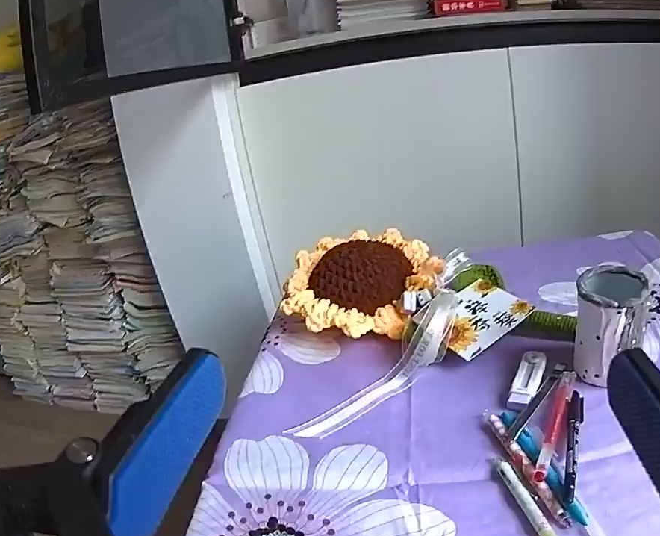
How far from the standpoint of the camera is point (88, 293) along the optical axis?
1138 millimetres

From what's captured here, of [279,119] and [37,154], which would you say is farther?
[37,154]

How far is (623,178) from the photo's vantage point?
2.622 feet

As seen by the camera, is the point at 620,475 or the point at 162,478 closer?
the point at 162,478

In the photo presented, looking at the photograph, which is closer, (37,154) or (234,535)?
(234,535)

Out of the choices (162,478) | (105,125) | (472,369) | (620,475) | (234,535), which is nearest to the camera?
(162,478)

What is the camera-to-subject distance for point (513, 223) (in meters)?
0.88

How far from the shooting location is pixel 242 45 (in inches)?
31.93

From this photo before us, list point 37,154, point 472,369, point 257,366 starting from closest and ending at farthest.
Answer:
point 472,369, point 257,366, point 37,154

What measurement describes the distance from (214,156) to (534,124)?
614mm

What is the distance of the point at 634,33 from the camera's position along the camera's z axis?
679mm

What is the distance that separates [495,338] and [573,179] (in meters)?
0.54

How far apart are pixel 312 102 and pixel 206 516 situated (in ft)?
2.34

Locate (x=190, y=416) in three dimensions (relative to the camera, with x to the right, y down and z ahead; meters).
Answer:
(-0.034, 0.035, 0.103)

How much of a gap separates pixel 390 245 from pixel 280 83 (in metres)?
0.42

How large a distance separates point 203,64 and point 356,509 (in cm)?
66.7

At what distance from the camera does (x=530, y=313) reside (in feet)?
1.54

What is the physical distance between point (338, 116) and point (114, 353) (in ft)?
3.02

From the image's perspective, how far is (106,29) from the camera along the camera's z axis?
735mm

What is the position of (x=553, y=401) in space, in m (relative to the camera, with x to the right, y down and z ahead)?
(0.200, 0.129, 0.376)

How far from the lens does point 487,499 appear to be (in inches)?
12.10

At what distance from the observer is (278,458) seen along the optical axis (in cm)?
39.7

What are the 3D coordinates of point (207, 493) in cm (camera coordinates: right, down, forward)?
(-11.8, 20.1, 36.7)
